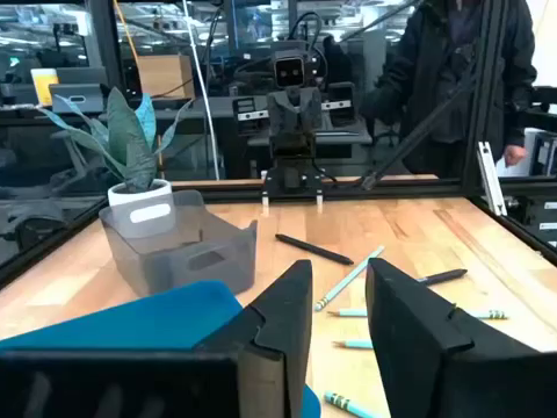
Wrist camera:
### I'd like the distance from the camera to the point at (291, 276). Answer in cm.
9.1 cm

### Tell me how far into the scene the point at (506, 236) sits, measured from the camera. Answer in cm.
56.2 cm

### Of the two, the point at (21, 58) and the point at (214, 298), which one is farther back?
the point at (21, 58)

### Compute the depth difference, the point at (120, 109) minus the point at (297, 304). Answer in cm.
46.0 cm

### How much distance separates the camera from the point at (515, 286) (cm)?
43.1 cm

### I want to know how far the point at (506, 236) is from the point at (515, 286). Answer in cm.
15.7 cm

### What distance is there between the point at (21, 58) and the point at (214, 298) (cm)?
278.9 cm

